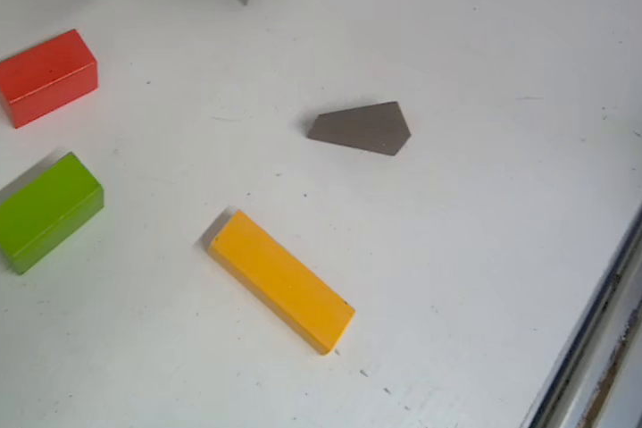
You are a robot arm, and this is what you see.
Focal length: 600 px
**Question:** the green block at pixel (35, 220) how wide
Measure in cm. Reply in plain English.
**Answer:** The real-world width of the green block at pixel (35, 220) is close to 3.6 centimetres.

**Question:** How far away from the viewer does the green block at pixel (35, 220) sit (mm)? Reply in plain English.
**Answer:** Measured from the camera, the green block at pixel (35, 220) is 332 millimetres away.

